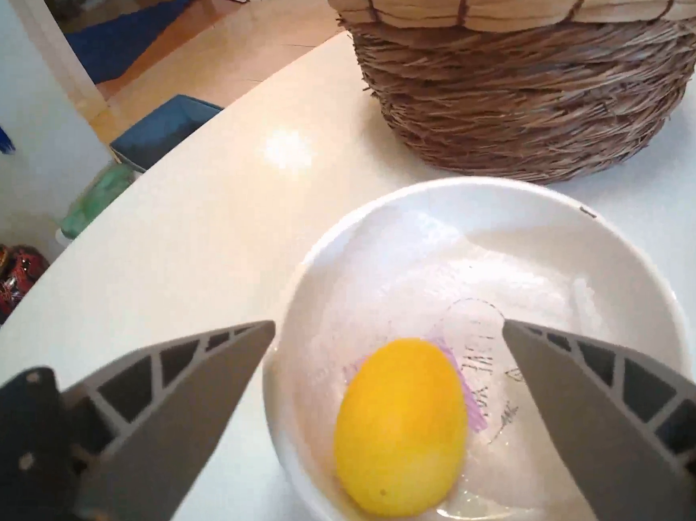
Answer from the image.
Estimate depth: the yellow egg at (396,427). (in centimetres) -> ~10.6 cm
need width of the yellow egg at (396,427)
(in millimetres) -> ~40 mm
